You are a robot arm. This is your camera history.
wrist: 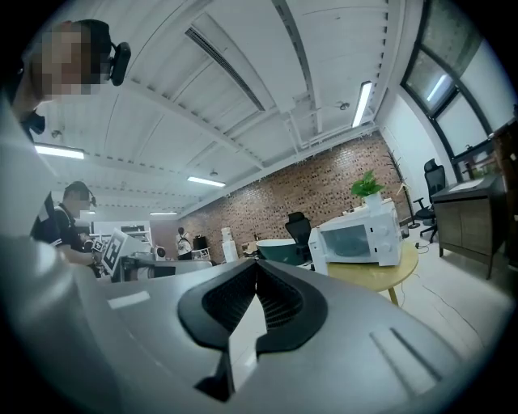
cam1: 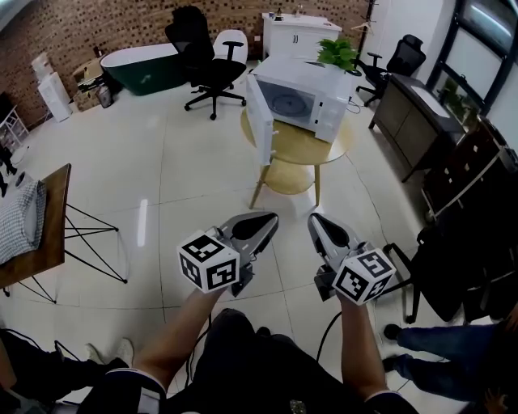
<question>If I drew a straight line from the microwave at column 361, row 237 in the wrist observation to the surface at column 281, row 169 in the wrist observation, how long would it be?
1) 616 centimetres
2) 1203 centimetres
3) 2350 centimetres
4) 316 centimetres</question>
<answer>4</answer>
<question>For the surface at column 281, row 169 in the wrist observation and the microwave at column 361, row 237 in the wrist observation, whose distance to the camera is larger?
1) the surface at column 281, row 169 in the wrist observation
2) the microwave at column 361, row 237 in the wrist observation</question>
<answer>1</answer>
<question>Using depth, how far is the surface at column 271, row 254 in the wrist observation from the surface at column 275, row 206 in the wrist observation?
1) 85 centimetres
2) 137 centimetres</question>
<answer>2</answer>
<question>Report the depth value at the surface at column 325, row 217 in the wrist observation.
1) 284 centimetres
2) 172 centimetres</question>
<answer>1</answer>
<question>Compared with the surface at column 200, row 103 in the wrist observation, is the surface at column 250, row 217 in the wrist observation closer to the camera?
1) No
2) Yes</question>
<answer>1</answer>
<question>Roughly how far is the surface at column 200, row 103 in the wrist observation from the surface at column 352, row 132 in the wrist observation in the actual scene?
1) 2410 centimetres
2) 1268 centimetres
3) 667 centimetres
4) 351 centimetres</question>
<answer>4</answer>
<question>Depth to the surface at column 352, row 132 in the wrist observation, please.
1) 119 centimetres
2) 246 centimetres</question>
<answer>2</answer>
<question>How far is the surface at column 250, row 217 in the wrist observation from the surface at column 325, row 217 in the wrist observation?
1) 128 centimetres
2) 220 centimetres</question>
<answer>2</answer>
